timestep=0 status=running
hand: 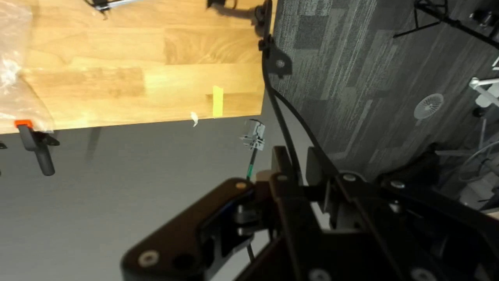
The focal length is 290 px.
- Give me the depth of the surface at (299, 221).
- 9.1 centimeters
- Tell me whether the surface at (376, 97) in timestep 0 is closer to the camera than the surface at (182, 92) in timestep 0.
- no
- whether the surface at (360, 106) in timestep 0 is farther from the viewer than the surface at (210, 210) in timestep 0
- yes
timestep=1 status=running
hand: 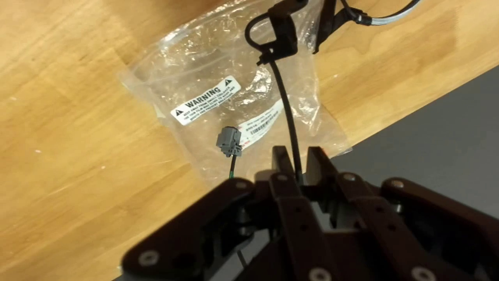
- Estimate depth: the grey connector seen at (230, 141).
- 39.1 centimeters
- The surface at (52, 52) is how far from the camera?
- 29.9 centimeters
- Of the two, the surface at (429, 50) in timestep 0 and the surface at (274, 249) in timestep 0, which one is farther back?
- the surface at (429, 50) in timestep 0
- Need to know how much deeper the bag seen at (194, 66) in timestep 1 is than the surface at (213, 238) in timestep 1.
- 24.5 centimeters
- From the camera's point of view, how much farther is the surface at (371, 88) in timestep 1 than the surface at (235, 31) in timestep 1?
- 9.5 centimeters
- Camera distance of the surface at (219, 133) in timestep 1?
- 40.6 centimeters
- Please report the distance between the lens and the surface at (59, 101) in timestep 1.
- 33.0 centimeters
